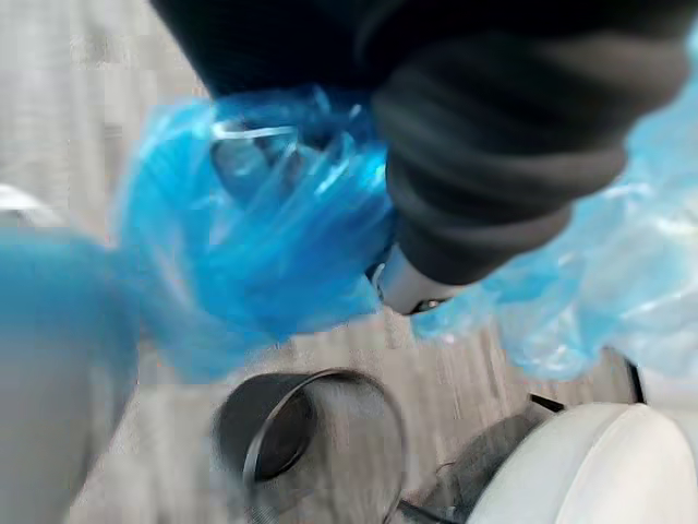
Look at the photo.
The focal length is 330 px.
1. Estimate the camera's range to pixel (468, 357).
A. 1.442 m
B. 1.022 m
B. 1.022 m
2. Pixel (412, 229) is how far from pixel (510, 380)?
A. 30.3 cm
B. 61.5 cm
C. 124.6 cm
C. 124.6 cm
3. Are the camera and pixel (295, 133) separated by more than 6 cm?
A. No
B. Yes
B. Yes
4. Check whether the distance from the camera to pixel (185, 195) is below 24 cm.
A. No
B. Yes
B. Yes
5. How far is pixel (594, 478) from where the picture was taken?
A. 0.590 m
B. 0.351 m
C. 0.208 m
A. 0.590 m
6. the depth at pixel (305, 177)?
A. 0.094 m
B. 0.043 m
A. 0.094 m
